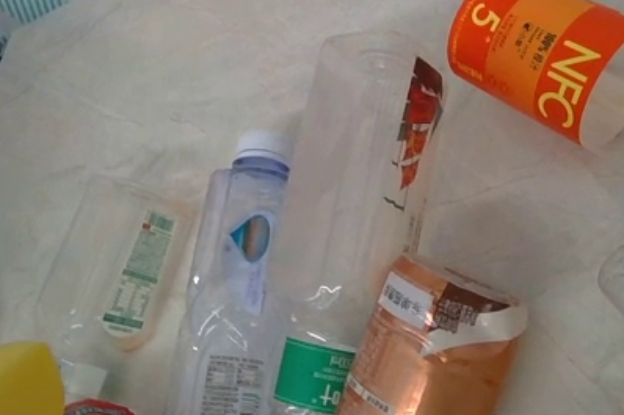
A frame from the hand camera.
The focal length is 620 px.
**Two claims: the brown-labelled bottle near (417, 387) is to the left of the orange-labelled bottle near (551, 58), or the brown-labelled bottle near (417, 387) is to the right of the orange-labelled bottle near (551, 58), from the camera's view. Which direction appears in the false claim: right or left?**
Right.

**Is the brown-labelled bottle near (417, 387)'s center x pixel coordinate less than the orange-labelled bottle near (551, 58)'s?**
Yes.

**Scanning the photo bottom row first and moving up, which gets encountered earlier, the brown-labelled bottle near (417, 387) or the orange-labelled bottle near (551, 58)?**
The brown-labelled bottle.

